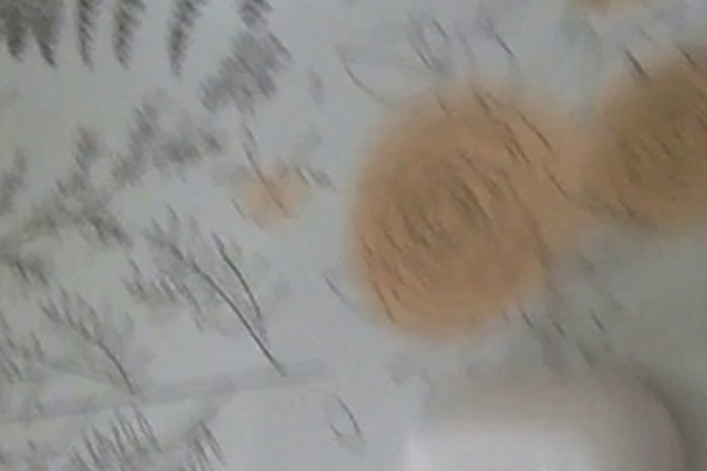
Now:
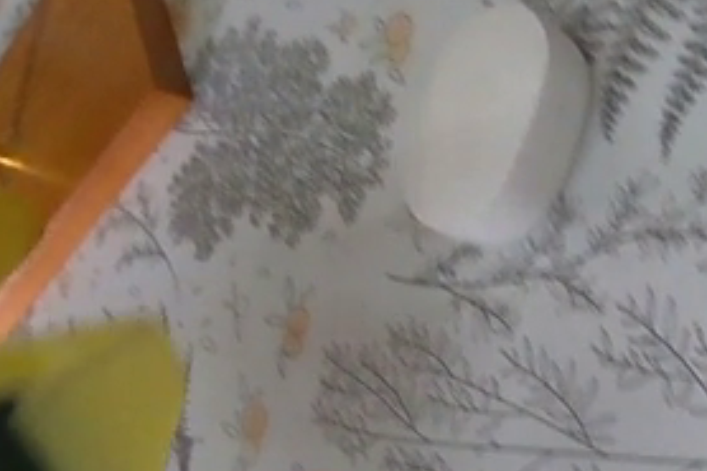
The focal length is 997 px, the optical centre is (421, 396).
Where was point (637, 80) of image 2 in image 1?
[145, 0]
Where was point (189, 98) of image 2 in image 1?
out of view
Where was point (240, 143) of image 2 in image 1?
out of view
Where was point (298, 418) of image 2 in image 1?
out of view
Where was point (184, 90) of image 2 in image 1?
out of view
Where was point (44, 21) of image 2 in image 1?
out of view
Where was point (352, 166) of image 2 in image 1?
out of view
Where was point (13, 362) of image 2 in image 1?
out of view
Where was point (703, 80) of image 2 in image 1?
out of view
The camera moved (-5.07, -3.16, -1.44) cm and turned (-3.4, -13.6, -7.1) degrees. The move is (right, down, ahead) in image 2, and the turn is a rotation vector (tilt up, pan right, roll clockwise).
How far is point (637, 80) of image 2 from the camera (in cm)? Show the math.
Same point in image 1: (145, 0)
Lens distortion: small
Corrected for the turn = (145, 0) rotated by (3.4, 13.6, 7.1) degrees = (438, -73)
Parallax in x = 438 − 637 = -199 px
Pixels from centre = 438 − 421 = 17 px
Depth = (focal length × move right − pixels from centre × move ahead) ÷ parallax = (997 × (-5.07) − 17 × (-1.44)) ÷ (-199) = (-5054.79 − (-24.48)) ÷ (-199) = -5030.31 ÷ (-199) = 25.3 cm
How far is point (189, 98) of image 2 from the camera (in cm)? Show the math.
Same point in image 1: out of view, so can't triangulate
Depth ≈ 38.5 cm
